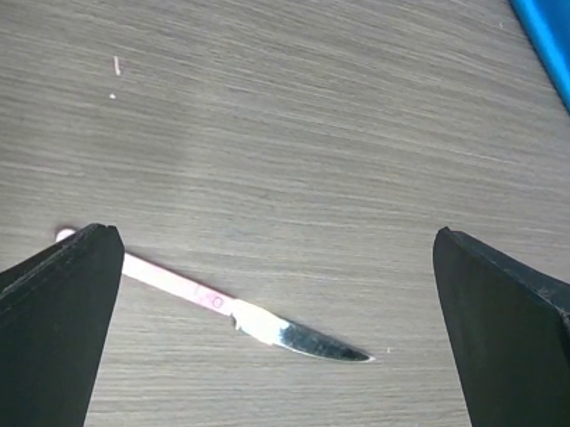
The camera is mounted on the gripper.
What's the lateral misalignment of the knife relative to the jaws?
0.7 inches left

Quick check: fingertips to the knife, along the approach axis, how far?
3.0 inches

